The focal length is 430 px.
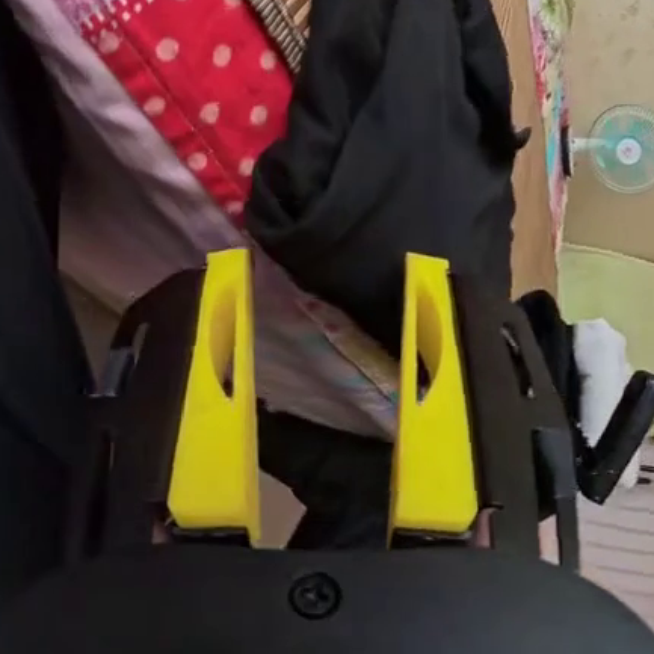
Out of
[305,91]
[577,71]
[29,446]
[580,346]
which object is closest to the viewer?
[29,446]

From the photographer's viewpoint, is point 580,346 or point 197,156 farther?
point 580,346

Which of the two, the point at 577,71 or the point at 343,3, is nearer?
the point at 343,3

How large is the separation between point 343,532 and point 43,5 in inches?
27.61

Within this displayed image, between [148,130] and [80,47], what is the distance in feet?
0.170

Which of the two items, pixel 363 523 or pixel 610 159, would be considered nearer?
pixel 363 523

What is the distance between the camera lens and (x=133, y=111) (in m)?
0.170

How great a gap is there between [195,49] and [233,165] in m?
0.062

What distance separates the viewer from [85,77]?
0.501 feet

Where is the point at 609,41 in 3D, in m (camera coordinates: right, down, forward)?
(1.311, -1.258, 1.395)

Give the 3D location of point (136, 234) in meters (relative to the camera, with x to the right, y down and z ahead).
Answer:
(-0.141, -0.064, 0.291)

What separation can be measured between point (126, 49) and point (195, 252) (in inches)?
5.66

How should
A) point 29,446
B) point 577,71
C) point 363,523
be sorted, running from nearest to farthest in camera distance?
point 29,446 → point 363,523 → point 577,71

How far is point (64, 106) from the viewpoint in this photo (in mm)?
189

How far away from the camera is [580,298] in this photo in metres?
2.462

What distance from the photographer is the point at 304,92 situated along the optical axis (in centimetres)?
19.0

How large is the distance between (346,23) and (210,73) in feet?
0.250

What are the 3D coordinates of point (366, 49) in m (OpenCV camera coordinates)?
(0.020, -0.142, 0.189)

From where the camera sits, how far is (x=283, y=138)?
20.0cm

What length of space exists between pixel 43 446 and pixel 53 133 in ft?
0.558

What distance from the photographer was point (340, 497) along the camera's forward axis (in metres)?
0.747

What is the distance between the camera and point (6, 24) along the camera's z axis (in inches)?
4.95

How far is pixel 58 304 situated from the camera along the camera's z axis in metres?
0.168
